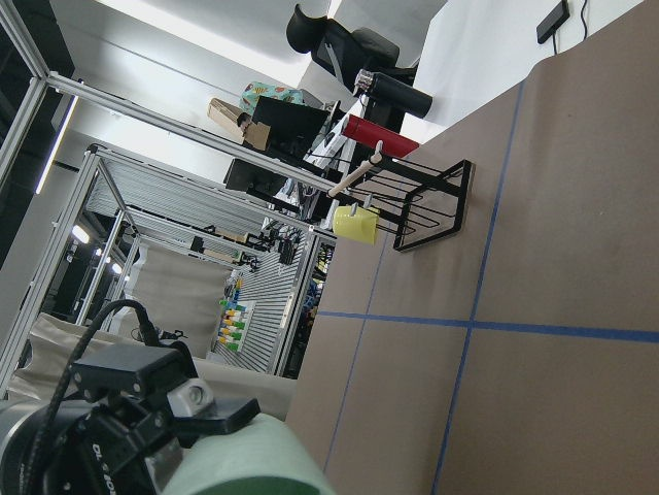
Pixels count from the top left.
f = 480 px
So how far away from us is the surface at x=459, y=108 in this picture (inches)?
47.0 in.
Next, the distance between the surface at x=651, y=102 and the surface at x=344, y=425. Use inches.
30.4 in.
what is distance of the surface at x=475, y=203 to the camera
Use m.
0.770 m.
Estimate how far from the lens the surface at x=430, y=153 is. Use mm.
1009 mm.
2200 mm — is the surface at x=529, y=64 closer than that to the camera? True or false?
True.
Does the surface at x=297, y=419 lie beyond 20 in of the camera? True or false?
True.
